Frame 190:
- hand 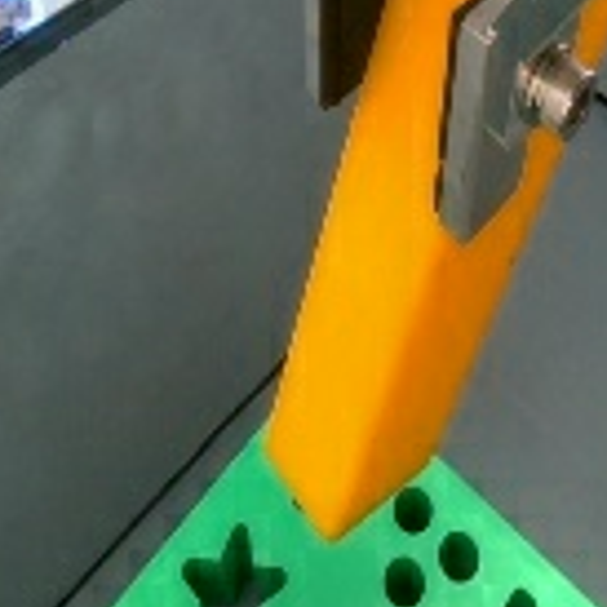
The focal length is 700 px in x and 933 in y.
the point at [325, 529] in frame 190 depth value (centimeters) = 20.0
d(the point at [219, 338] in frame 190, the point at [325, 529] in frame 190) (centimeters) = 28.4
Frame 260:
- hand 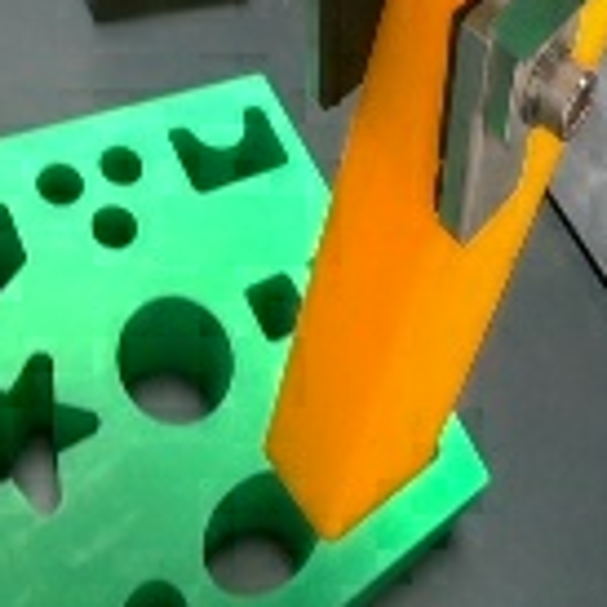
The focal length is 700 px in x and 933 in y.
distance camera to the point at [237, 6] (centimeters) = 53.8
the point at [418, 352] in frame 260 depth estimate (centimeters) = 16.9
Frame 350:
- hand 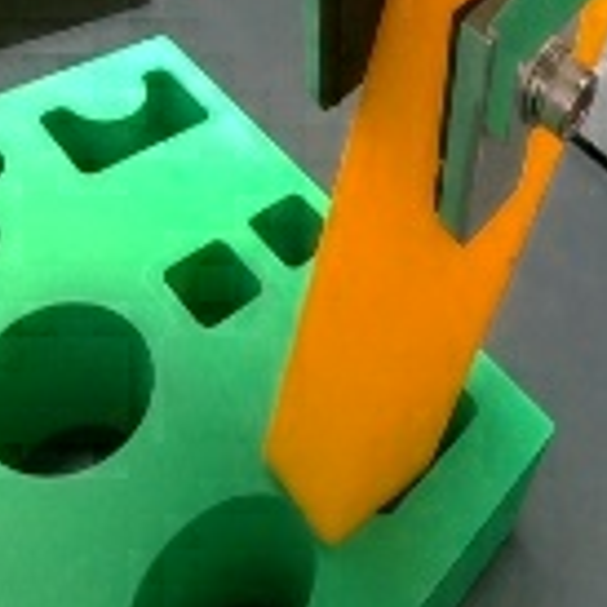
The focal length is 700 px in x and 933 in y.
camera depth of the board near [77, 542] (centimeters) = 19.2
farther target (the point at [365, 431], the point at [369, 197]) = point at [365, 431]
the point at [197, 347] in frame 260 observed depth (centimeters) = 36.3
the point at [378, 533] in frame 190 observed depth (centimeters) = 38.2
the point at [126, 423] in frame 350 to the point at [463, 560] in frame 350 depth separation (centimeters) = 5.8
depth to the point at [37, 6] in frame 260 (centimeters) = 47.6
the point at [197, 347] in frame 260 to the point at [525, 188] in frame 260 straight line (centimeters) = 23.0
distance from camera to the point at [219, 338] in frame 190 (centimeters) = 47.5
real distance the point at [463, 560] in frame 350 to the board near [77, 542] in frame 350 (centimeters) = 11.0
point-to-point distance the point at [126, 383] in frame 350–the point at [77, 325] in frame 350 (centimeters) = 2.4
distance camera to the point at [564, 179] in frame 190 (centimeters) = 56.8
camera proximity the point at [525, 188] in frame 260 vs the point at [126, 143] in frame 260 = point at [525, 188] in frame 260
